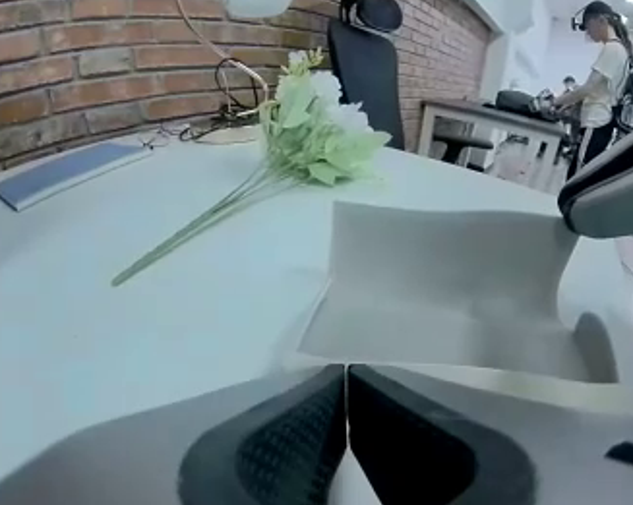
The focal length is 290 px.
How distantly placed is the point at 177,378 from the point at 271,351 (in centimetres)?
4.8

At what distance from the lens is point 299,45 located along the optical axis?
78.6 cm

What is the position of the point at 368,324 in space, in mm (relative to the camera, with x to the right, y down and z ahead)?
(29, 40, 159)

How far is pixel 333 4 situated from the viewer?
79.1 cm

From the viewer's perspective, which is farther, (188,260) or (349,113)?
(349,113)

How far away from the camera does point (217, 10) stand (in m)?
0.571

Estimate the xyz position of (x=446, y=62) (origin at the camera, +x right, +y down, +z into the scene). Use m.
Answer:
(0.832, -1.241, 1.554)

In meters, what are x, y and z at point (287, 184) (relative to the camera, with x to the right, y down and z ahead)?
(-0.034, -0.077, 0.326)

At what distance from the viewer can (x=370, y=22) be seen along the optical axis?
2.362ft

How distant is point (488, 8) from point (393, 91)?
1.570 m

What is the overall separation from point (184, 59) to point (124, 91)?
16.3cm

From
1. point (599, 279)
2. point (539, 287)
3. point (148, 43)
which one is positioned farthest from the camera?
point (148, 43)

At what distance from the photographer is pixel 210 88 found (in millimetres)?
664

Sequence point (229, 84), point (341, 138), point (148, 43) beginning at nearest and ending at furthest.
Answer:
point (341, 138), point (148, 43), point (229, 84)

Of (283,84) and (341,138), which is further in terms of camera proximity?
(283,84)

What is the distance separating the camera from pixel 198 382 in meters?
0.131

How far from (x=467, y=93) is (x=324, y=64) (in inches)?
73.32

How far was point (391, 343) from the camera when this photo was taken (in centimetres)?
15.0

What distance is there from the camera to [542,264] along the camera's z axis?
0.464 ft

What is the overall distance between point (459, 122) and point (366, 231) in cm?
186.5

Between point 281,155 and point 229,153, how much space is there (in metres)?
0.145

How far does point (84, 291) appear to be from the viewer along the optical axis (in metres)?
0.174

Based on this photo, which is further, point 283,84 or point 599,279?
point 283,84
